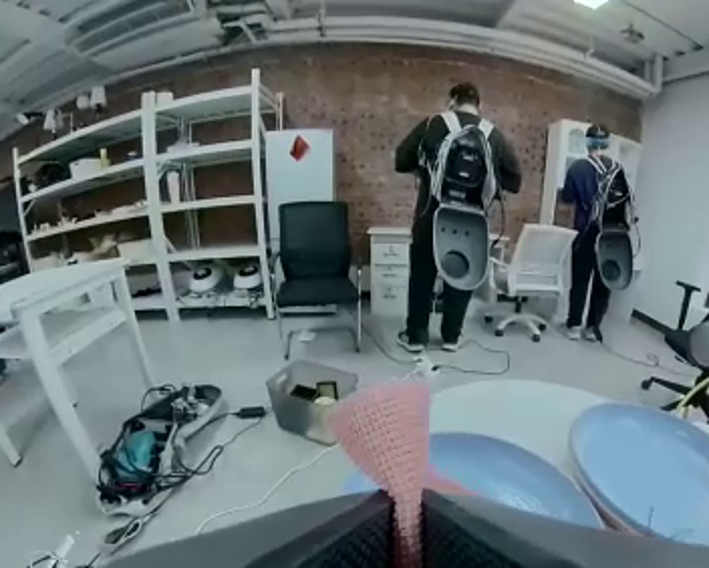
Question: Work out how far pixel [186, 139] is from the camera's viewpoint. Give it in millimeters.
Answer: It's roughly 2862 millimeters from the lens.

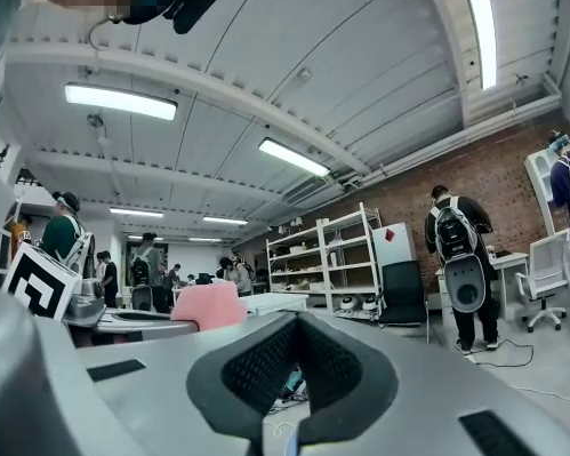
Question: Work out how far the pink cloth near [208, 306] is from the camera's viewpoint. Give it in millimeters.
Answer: It's roughly 190 millimeters from the lens.

